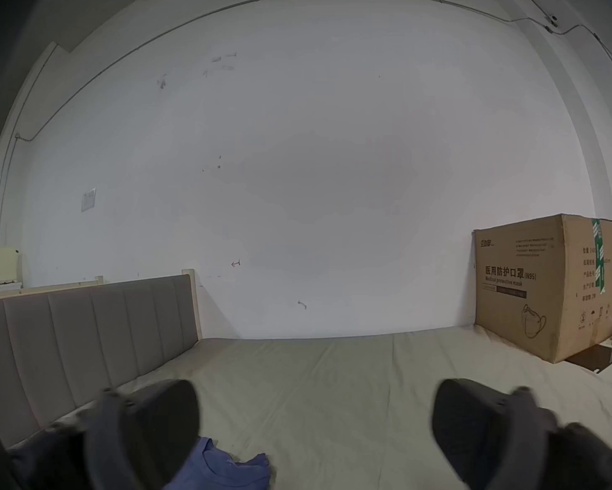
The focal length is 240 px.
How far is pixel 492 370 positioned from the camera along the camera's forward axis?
50.7 centimetres

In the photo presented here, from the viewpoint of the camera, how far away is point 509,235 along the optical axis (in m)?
0.74

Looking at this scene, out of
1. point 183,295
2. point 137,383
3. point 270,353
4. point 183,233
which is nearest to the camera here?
point 137,383

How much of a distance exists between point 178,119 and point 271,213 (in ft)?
3.15

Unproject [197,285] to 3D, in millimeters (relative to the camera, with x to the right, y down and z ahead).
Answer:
(-599, 210, 1202)

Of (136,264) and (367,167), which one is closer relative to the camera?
(367,167)

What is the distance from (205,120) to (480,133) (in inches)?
64.75

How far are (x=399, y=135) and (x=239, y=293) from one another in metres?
1.18

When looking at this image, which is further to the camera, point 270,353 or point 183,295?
point 183,295

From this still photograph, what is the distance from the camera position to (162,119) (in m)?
1.31

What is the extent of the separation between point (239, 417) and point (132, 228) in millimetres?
1369

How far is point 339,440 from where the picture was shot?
0.37 meters

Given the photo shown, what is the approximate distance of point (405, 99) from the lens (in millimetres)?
1128

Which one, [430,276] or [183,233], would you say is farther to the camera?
[183,233]

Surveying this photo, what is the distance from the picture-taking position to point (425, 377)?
22.61 inches

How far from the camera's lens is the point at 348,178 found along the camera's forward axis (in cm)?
114.1

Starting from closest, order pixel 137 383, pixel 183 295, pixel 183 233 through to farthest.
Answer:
pixel 137 383
pixel 183 295
pixel 183 233

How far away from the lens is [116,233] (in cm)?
129.4

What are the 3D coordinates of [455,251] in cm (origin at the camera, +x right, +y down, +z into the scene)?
(76.4, 2.0, 105.5)

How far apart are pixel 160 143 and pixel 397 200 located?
4.882 feet

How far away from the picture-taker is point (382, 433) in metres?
0.37

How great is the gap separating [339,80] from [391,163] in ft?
1.99

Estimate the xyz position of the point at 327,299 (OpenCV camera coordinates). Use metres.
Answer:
(0.106, 0.263, 1.118)
